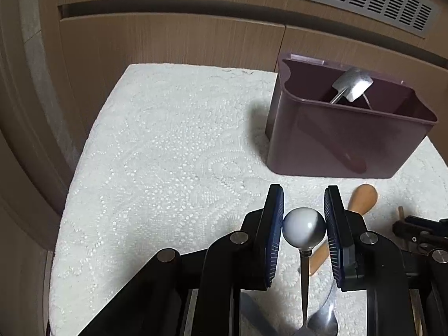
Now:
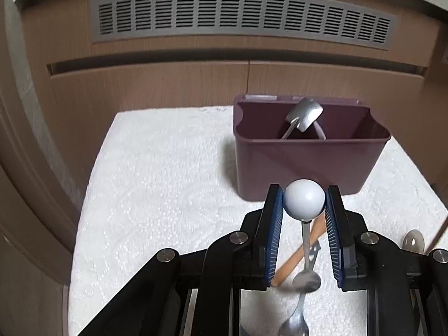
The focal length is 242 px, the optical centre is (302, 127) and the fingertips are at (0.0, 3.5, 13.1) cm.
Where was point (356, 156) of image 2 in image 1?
[404, 135]
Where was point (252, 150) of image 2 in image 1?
[297, 111]
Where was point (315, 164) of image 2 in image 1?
[359, 138]
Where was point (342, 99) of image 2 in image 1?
[387, 76]
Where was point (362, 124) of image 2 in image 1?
[404, 106]
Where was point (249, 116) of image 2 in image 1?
[293, 77]
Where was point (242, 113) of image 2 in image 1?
[289, 71]
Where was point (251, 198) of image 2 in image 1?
[281, 171]
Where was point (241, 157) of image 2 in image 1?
[282, 118]
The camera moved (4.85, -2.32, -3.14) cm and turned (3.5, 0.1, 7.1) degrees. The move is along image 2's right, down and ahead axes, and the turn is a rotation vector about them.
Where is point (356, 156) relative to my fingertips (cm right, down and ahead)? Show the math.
In image 1: (404, 135)
Lens distortion: too large to triangulate
Depth by eye ≈ 28.1 cm
Right of the camera = (x − centre x) × depth / focal length = (356 − 302) × 28.1 / 242 = 6.3 cm
Down from the camera = (y − centre y) × depth / focal length = (156 − 127) × 28.1 / 242 = 3.4 cm
Offset = (right, down, depth) − fingertips = (6.3, 3.4, 28.1) − (0.0, 3.5, 13.1) = (6.3, -0.1, 15.0) cm
Between the fingers? no
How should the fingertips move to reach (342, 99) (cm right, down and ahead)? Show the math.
In image 1: (387, 76)
Lens distortion: too large to triangulate
Depth by eye ≈ 33.9 cm
Right of the camera = (x − centre x) × depth / focal length = (342 − 302) × 33.9 / 242 = 5.6 cm
Down from the camera = (y − centre y) × depth / focal length = (99 − 127) × 33.9 / 242 = -3.9 cm
Offset = (right, down, depth) − fingertips = (5.6, -3.9, 33.9) − (0.0, 3.5, 13.1) = (5.6, -7.4, 20.8) cm
Between the fingers? no
